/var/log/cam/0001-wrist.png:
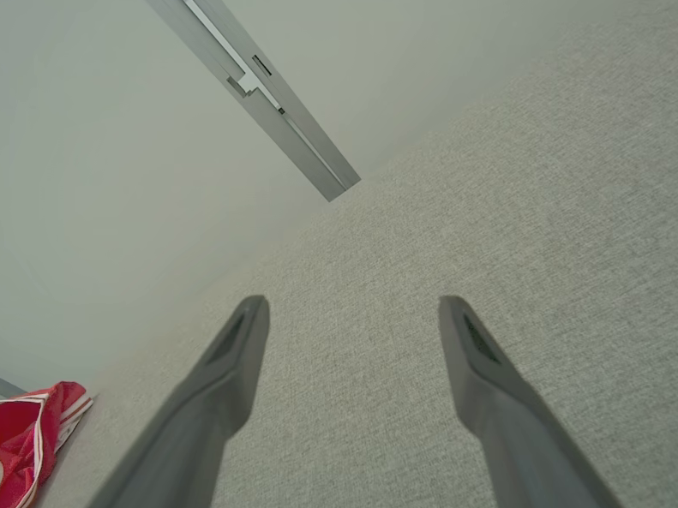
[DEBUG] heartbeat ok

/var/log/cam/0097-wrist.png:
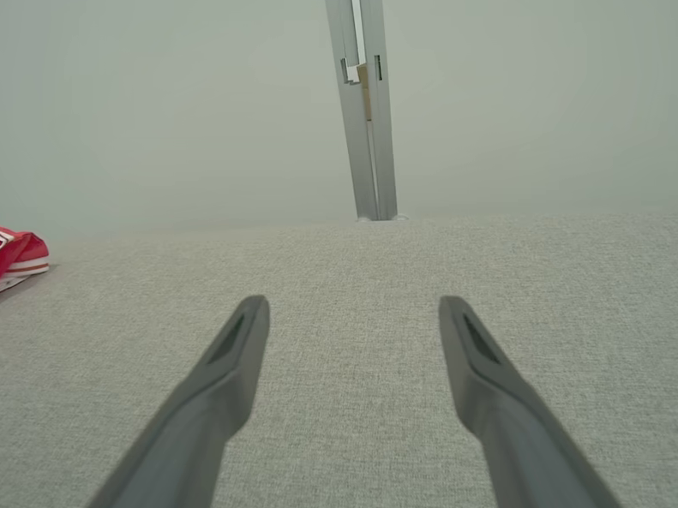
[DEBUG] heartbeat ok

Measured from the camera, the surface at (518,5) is 57.5 cm away.
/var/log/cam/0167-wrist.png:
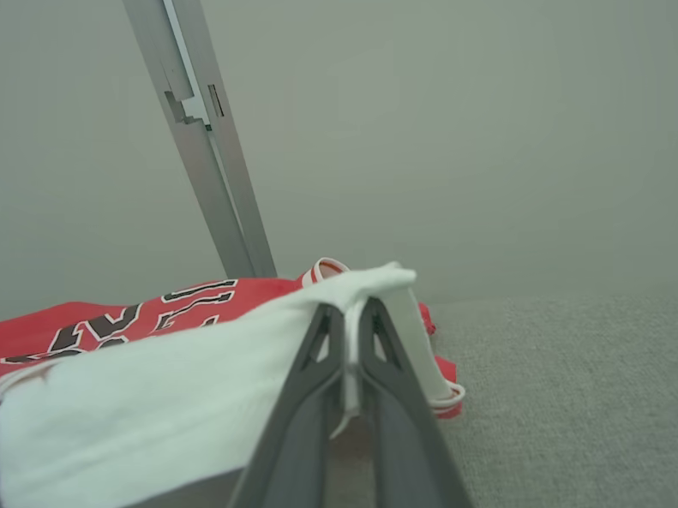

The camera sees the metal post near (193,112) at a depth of 49.8 cm.
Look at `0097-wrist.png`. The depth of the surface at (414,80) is 64.7 cm.
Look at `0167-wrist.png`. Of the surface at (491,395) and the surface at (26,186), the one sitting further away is the surface at (26,186).
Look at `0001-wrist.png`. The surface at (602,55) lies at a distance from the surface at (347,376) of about 29.7 cm.
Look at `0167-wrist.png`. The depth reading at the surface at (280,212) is 55.2 cm.
